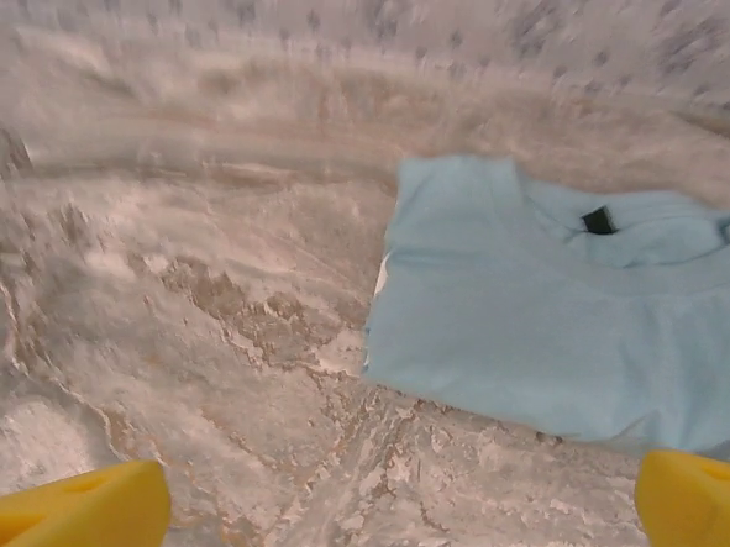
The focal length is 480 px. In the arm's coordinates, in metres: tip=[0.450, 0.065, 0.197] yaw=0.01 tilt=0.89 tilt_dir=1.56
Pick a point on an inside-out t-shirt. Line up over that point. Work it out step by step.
Inside-out t-shirt: pixel (582, 320)
Where the gripper would land: (393, 511)
Gap right in the picture ≈ 0.105 m
Gap up in the picture ≈ 0.094 m
Picture right, in the arm's axes = (cos(yaw), sin(yaw)) = (cos(0.01), sin(0.01)) = (1.000, 0.010)
Picture up, in the arm's axes = (-sin(yaw), cos(yaw)) = (-0.010, 1.000)
Move = gap right × picture right + gap up × picture up = 0.105 × (1.000, 0.010) + 0.094 × (-0.010, 1.000) = (0.104, 0.095) m
Goal = tip + move = (0.450, 0.065) + (0.104, 0.095) = (0.554, 0.160) m
Length of the move = √(0.104² + 0.095²) = 0.141 m
Lined up to begin with (within 0.02 m)? 0.141 ≥ 0.02, so no
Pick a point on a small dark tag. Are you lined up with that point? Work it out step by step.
Small dark tag: pixel (599, 222)
Where the gripper would land: (393, 511)
Gap right in the picture ≈ 0.125 m
Gap up in the picture ≈ 0.155 m
Picture right, in the arm's axes = (cos(yaw), sin(yaw)) = (cos(0.01), sin(0.01)) = (1.000, 0.010)
Picture up, in the arm's axes = (-sin(yaw), cos(yaw)) = (-0.010, 1.000)
Move = gap right × picture right + gap up × picture up = 0.125 × (1.000, 0.010) + 0.155 × (-0.010, 1.000) = (0.123, 0.156) m
Goal = tip + move = (0.450, 0.065) + (0.123, 0.156) = (0.573, 0.221) m
Length of the move = √(0.123² + 0.156²) = 0.199 m
Lined up (within 0.02 m)? 0.199 ≥ 0.02, so no
